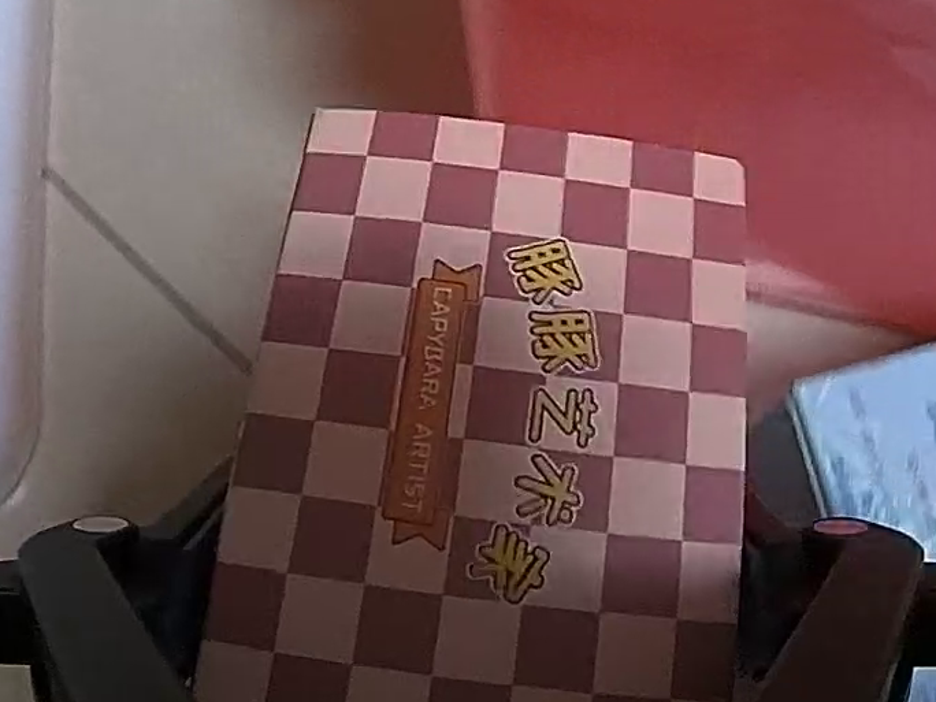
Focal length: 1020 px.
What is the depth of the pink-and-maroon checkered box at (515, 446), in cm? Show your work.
True span ~ 6.1 cm
Edge pixels: (245, 413), (742, 475)
Span in pixels = sqrt((742 - 245)**2 + (475 - 413)**2) = 501 px
Depth = focal length * true span / span in pixels = 1020 * 6.1 / 501 = 12.4 cm
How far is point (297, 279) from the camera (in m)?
0.129
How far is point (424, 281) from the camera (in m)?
0.129
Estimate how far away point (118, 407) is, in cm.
23.6
